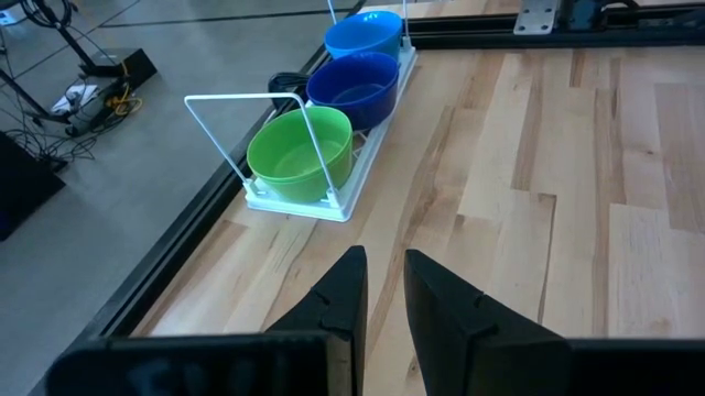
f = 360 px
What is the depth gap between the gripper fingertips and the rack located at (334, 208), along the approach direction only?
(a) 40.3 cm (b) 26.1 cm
(b) 26.1 cm
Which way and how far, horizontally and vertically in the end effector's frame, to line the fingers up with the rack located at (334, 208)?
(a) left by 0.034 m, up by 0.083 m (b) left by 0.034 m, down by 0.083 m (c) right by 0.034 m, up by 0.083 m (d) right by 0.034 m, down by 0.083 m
(b) left by 0.034 m, down by 0.083 m
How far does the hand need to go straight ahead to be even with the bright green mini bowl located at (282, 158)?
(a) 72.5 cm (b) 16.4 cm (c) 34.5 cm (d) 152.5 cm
(c) 34.5 cm
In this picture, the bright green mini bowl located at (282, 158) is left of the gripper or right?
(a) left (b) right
(a) left
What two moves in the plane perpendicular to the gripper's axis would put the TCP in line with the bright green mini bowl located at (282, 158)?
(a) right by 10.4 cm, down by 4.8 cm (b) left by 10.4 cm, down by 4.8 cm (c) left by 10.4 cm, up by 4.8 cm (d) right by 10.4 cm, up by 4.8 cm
(b) left by 10.4 cm, down by 4.8 cm
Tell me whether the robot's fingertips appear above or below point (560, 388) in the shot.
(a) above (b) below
(a) above
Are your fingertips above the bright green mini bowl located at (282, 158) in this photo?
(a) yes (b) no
(b) no
